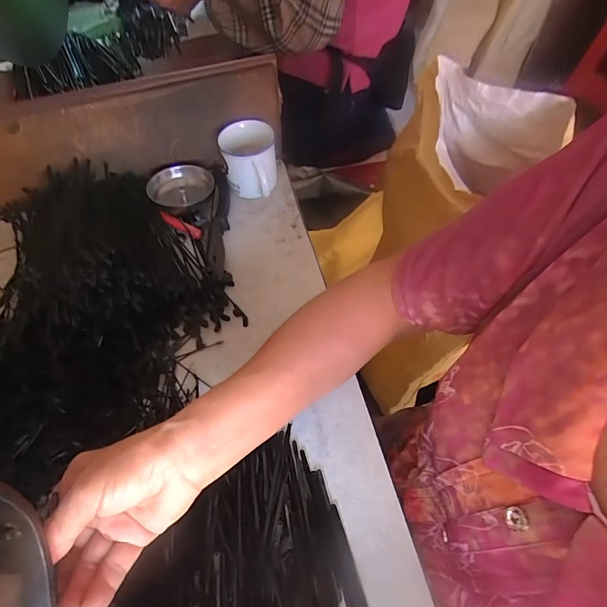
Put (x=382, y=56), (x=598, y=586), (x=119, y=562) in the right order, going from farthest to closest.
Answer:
(x=382, y=56) → (x=119, y=562) → (x=598, y=586)

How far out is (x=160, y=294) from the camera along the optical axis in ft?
1.29

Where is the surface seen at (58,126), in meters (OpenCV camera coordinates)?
(-0.282, -0.200, 0.451)

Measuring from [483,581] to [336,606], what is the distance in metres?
0.10

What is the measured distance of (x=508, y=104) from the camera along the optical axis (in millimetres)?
764

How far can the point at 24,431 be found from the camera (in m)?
0.30

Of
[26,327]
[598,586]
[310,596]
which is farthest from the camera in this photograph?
[26,327]

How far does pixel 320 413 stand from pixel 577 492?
19.1cm

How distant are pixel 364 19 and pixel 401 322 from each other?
2.226 ft

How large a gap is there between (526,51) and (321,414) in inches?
105.02

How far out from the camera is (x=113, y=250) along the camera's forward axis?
1.298 ft

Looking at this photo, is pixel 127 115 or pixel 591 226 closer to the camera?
pixel 591 226

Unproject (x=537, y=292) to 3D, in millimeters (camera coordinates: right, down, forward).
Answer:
(128, -5, 227)

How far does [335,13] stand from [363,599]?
2.622ft

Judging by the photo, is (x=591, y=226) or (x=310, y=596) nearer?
(x=591, y=226)

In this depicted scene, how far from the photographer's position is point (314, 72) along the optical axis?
0.83 m

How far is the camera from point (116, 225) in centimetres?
42.6

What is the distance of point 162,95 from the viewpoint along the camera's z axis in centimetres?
46.1

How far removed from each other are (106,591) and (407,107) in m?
1.04

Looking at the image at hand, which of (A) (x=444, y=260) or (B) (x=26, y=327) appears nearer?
(A) (x=444, y=260)

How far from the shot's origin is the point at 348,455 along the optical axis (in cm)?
31.9

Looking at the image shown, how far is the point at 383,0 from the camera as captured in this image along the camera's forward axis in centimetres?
76.1

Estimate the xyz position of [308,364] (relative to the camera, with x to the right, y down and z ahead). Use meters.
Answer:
(0.003, 0.047, 0.288)
